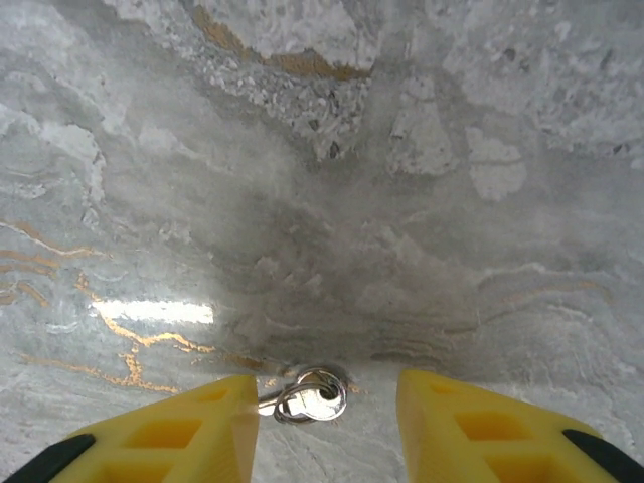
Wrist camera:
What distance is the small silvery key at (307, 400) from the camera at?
Roughly 10.2 cm.

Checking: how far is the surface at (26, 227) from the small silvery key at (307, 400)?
Roughly 8.1 cm.

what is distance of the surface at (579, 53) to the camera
I'd estimate 7.6 cm.

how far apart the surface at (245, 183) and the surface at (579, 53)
It's about 7.2 cm.

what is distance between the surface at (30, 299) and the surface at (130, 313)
roughly 2.6 cm

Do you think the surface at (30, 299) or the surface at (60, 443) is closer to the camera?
That's the surface at (60, 443).

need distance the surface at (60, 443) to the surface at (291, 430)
Roughly 6.0 cm in a straight line.

